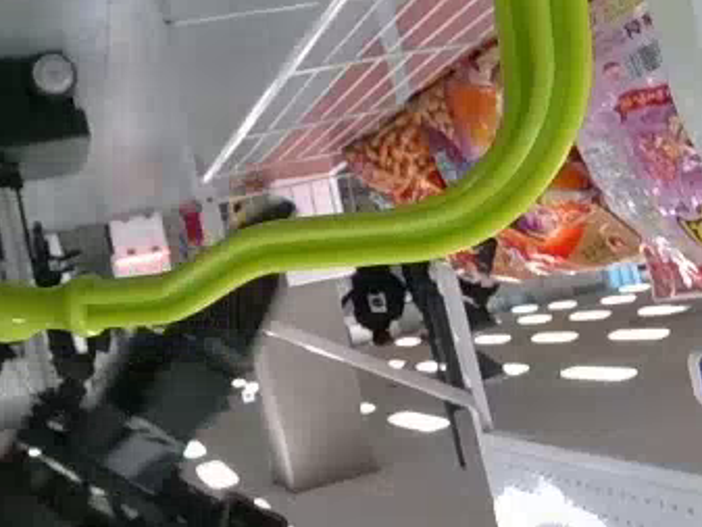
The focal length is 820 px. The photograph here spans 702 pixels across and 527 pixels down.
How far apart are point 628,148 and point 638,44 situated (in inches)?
2.59

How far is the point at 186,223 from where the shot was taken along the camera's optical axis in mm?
7109

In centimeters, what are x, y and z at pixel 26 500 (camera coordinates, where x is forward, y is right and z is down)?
(44.7, -18.7, 13.7)

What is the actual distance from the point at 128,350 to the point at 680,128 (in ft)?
1.088

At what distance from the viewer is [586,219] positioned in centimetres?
63.3

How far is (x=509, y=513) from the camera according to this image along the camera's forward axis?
914mm

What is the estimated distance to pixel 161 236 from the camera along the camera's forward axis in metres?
6.999

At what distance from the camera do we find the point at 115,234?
22.429 ft

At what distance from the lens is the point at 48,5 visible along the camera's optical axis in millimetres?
2548

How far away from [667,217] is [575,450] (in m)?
0.308

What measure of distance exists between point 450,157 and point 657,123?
214 mm

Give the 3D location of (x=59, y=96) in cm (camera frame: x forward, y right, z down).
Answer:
(286.4, -103.9, -59.5)

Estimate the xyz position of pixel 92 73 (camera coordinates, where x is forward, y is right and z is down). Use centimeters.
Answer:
(327.2, -104.6, -76.7)

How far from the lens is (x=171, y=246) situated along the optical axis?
7066mm

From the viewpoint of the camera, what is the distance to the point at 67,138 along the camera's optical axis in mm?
2863

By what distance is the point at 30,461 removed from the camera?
0.457 m

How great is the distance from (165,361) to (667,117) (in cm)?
31.5
